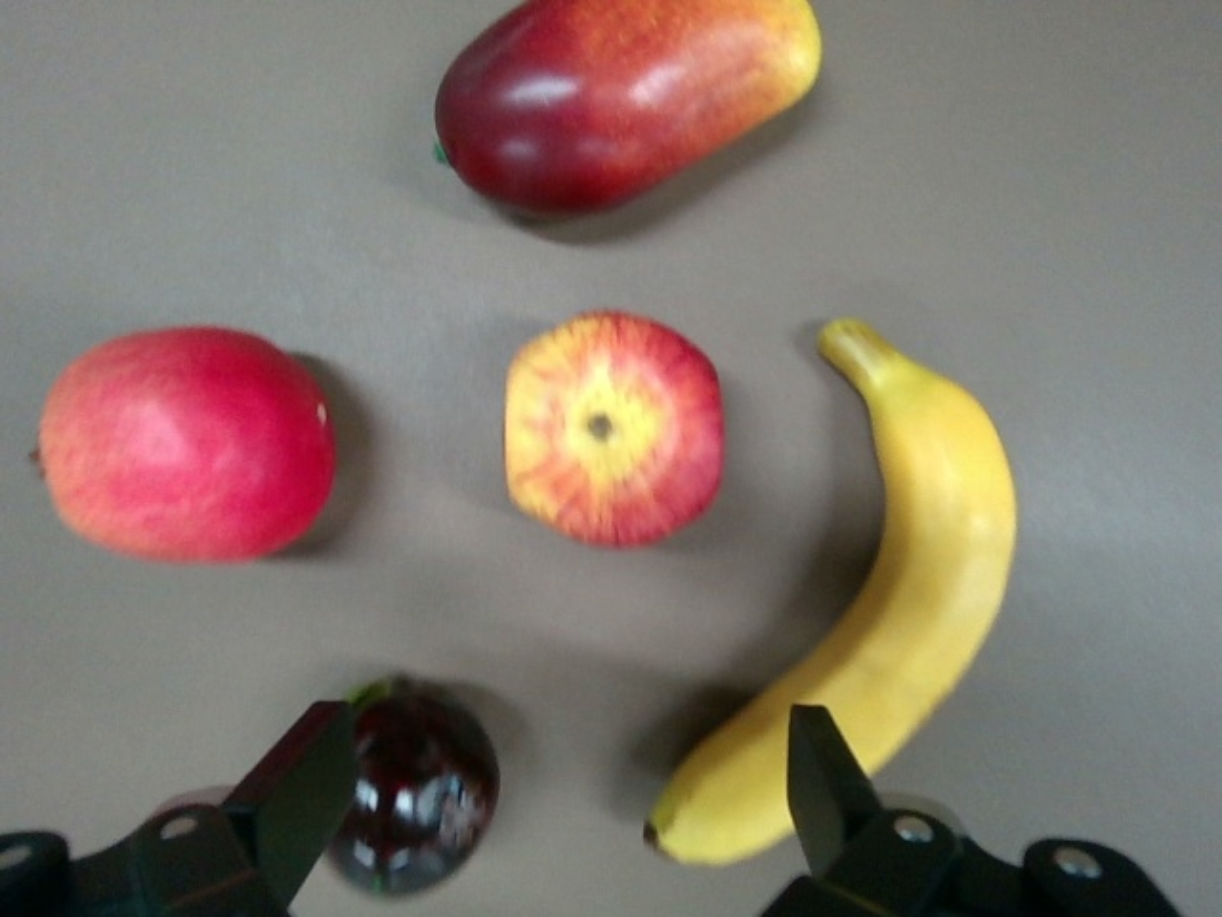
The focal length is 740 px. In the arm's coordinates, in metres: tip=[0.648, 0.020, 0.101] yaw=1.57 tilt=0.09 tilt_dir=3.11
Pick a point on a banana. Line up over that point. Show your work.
Banana: pixel (898, 612)
Where the gripper would land: (589, 640)
Error right in the image ≈ 0.100 m
Error up in the image ≈ 0.014 m
Image right, in the arm's axes = (cos(yaw), sin(yaw)) = (cos(1.57), sin(1.57)) = (0.001, 1.000)
Image up, in the arm's axes = (-sin(yaw), cos(yaw)) = (-1.000, 0.001)
Move = error right × image right + error up × image up = 0.100 × (0.001, 1.000) + 0.014 × (-1.000, 0.001) = (-0.014, 0.100) m
New position = tip + move = (0.648, 0.020) + (-0.014, 0.100) = (0.634, 0.120) m
Distance to move = √((-0.014)² + 0.100²) = 0.101 m
Lined up before the move (within 0.02 m)? 0.101 ≥ 0.02, so no
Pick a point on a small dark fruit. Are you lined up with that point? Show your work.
Small dark fruit: pixel (422, 784)
Where the gripper would land: (589, 640)
Error right in the image ≈ -0.049 m
Error up in the image ≈ -0.032 m
Image right, in the arm's axes = (cos(yaw), sin(yaw)) = (cos(1.57), sin(1.57)) = (0.001, 1.000)
Image up, in the arm's axes = (-sin(yaw), cos(yaw)) = (-1.000, 0.001)
Move = error right × image right + error up × image up = -0.049 × (0.001, 1.000) + (-0.032) × (-1.000, 0.001) = (0.032, -0.049) m
New position = tip + move = (0.648, 0.020) + (0.032, -0.049) = (0.680, -0.029) m
Distance to move = √(0.032² + (-0.049)²) = 0.059 m
Lined up (within 0.02 m)? 0.059 ≥ 0.02, so no
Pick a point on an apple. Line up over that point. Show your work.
Apple: pixel (611, 430)
Where the gripper would land: (589, 640)
Error right in the image ≈ 0.011 m
Error up in the image ≈ 0.072 m
Image right, in the arm's axes = (cos(yaw), sin(yaw)) = (cos(1.57), sin(1.57)) = (0.001, 1.000)
Image up, in the arm's axes = (-sin(yaw), cos(yaw)) = (-1.000, 0.001)
Move = error right × image right + error up × image up = 0.011 × (0.001, 1.000) + 0.072 × (-1.000, 0.001) = (-0.072, 0.011) m
New position = tip + move = (0.648, 0.020) + (-0.072, 0.011) = (0.576, 0.031) m
Distance to move = √((-0.072)² + 0.011²) = 0.073 m
Lined up before the move (within 0.02 m)? 0.073 ≥ 0.02, so no
